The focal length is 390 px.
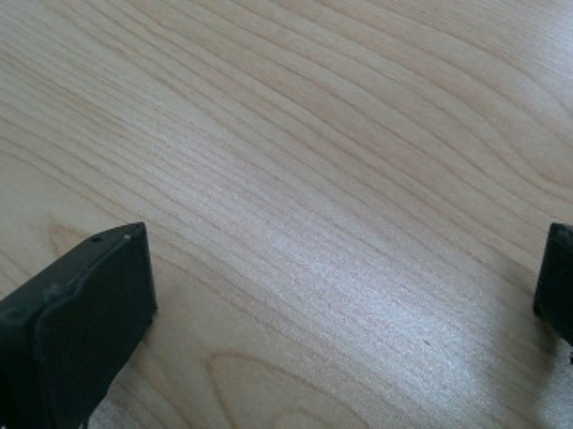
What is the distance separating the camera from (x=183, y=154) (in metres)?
0.119

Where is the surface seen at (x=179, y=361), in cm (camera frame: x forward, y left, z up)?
(9.3, 2.5, -3.5)

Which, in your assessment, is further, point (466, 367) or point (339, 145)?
point (339, 145)

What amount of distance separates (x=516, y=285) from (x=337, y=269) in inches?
1.81

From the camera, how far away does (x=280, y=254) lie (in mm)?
103

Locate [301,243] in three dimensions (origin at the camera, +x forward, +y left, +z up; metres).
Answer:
(0.104, -0.004, -0.008)

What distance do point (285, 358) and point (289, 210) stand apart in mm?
39

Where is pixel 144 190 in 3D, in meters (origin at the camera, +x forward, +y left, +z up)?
(0.114, 0.041, 0.007)

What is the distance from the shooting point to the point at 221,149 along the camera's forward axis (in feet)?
0.391

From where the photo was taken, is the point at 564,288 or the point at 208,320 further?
the point at 208,320

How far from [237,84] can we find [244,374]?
0.090 m

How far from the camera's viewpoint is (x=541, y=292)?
8.2 cm

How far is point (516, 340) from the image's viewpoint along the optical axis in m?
0.090

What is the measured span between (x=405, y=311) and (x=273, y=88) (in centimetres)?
8.1

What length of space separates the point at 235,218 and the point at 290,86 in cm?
5.0

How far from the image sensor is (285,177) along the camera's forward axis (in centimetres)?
11.3

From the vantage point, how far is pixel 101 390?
69mm

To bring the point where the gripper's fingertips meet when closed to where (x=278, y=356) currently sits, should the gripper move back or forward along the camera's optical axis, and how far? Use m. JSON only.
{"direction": "back", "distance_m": 0.019}

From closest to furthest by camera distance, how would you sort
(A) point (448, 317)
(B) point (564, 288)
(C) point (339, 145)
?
(B) point (564, 288), (A) point (448, 317), (C) point (339, 145)

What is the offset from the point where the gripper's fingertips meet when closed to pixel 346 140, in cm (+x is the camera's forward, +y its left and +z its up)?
(0.6, -0.3, 2.9)

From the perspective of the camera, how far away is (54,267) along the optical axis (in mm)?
68

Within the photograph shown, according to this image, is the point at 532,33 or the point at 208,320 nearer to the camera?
the point at 208,320

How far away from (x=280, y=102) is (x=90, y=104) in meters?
0.062

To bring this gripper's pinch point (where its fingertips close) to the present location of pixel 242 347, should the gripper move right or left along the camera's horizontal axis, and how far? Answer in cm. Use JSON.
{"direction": "left", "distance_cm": 2.6}

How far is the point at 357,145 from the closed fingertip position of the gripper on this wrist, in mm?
28

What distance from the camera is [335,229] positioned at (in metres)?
0.105

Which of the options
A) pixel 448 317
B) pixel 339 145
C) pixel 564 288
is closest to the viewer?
pixel 564 288
